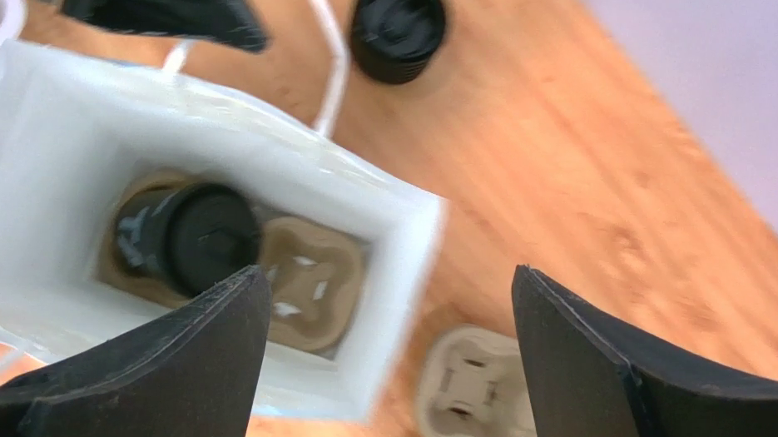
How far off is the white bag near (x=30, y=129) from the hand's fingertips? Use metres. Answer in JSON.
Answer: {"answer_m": 0.234}
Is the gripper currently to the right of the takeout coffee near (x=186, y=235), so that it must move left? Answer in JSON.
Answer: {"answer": true}
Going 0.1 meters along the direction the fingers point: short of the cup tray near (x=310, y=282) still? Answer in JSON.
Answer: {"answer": true}
